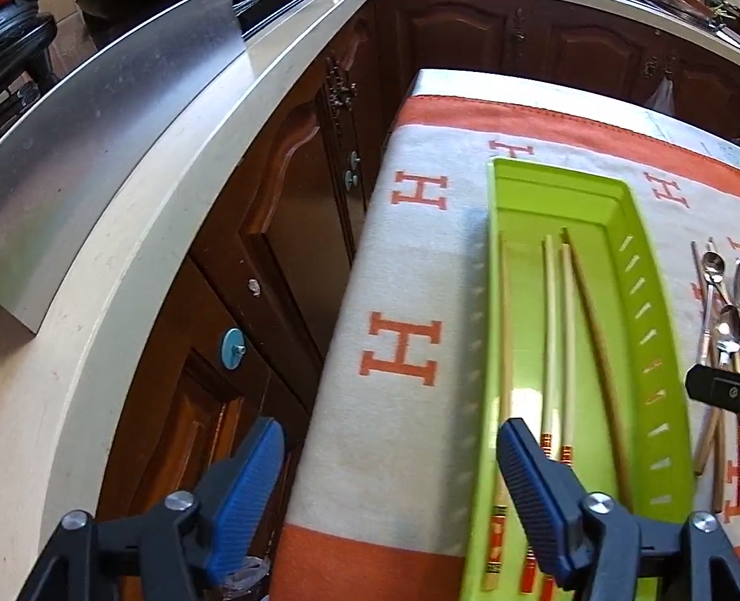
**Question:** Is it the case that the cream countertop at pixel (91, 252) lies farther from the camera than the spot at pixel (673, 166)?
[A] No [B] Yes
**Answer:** [A] No

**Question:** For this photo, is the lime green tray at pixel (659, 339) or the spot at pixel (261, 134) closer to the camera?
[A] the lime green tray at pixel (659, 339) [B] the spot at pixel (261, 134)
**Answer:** [A] the lime green tray at pixel (659, 339)

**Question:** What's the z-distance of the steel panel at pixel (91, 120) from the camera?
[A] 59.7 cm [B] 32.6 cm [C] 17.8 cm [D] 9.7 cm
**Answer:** [C] 17.8 cm

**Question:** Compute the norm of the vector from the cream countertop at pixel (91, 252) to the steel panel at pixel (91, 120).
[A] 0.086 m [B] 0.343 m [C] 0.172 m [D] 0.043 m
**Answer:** [A] 0.086 m

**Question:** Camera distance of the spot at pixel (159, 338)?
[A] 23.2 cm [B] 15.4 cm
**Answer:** [A] 23.2 cm

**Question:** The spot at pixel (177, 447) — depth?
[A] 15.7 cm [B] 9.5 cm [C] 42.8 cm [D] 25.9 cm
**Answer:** [D] 25.9 cm

